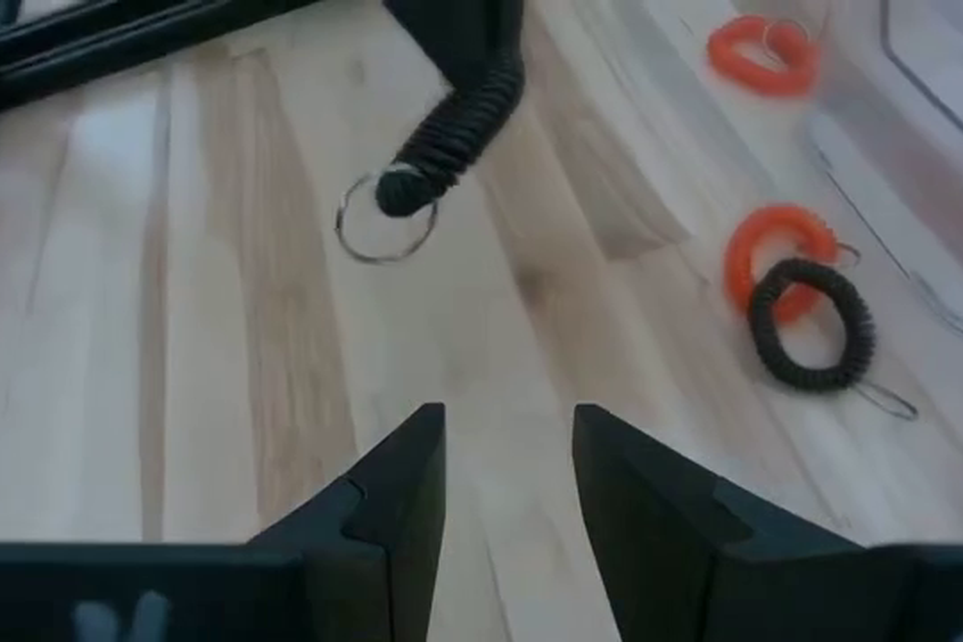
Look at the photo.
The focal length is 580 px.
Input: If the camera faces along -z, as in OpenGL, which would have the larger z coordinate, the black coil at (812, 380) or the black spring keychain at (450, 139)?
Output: the black spring keychain
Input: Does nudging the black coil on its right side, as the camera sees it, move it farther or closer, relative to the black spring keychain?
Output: closer
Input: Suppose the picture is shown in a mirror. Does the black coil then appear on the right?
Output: no
